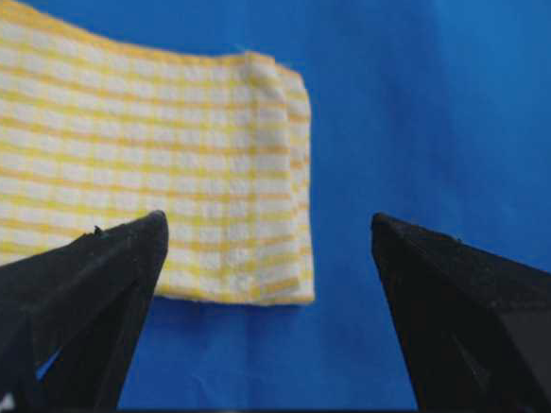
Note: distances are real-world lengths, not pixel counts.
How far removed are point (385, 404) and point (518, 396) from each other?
20.0 cm

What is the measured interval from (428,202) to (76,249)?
241 millimetres

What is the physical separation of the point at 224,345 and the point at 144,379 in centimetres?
3.8

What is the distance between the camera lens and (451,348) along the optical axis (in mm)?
130

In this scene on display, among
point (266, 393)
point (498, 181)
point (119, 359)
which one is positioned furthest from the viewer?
point (498, 181)

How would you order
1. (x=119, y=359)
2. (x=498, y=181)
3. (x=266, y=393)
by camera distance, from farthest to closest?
(x=498, y=181) > (x=266, y=393) > (x=119, y=359)

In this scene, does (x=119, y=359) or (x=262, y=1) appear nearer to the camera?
(x=119, y=359)

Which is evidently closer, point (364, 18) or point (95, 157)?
point (95, 157)

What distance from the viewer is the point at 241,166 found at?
11.97 inches

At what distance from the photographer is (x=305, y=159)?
31.4cm

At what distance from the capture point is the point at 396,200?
326 mm

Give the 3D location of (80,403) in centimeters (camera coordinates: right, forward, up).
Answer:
(-4.0, 12.2, -4.0)

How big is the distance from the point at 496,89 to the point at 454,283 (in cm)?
30.4

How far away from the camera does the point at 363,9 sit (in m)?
0.377

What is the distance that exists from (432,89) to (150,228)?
0.861ft

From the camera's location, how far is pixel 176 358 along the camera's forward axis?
0.869ft

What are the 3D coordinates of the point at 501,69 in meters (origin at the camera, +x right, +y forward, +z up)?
(0.144, 0.386, 0.088)

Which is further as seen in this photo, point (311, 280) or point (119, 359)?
point (311, 280)

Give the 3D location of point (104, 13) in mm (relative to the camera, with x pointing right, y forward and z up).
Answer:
(-94, 327, 106)

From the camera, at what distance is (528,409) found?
8.6 centimetres

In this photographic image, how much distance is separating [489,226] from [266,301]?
13.8cm

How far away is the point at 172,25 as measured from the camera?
33.5 centimetres

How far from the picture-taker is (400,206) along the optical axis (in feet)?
1.065
